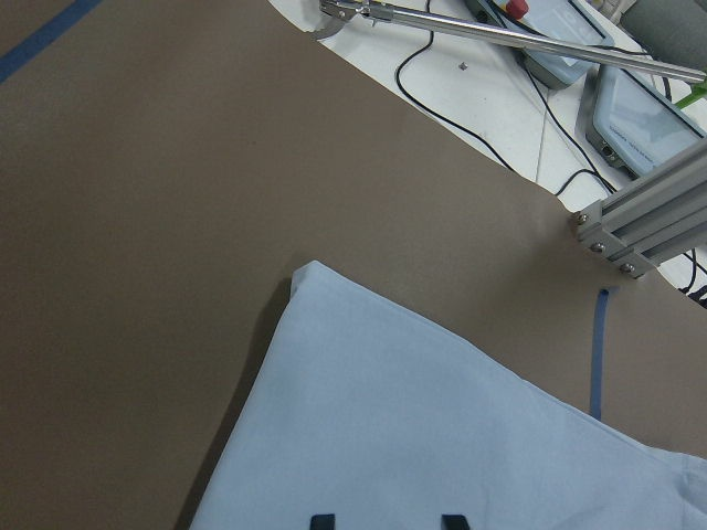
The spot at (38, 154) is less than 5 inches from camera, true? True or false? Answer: false
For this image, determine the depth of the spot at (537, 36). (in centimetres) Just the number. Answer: 64.9
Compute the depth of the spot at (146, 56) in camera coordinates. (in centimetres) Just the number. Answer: 29.5
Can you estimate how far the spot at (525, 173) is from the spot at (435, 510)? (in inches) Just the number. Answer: 17.7
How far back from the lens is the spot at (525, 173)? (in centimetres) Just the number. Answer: 60.7
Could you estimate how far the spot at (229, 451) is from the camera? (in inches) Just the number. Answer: 8.9
